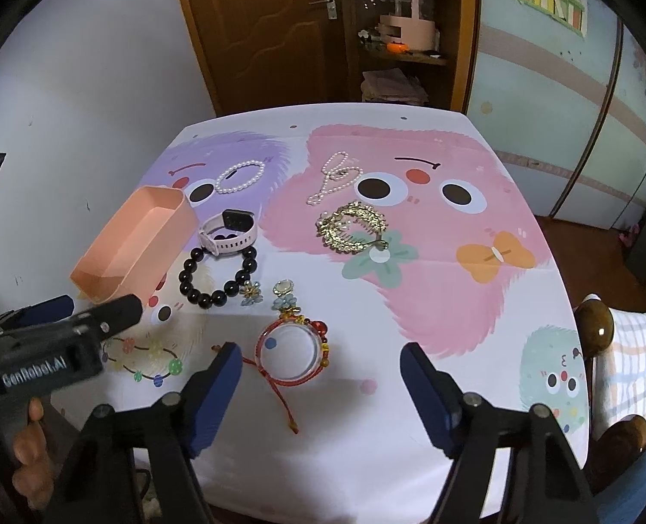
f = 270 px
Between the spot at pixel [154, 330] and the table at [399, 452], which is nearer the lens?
table at [399, 452]
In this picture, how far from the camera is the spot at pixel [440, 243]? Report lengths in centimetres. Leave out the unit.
26.3
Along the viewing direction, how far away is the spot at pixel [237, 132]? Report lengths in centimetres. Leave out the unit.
45.7
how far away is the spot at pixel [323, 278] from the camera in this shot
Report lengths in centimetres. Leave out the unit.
25.0
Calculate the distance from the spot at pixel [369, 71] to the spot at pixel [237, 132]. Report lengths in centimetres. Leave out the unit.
115.8
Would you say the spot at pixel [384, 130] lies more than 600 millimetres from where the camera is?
no
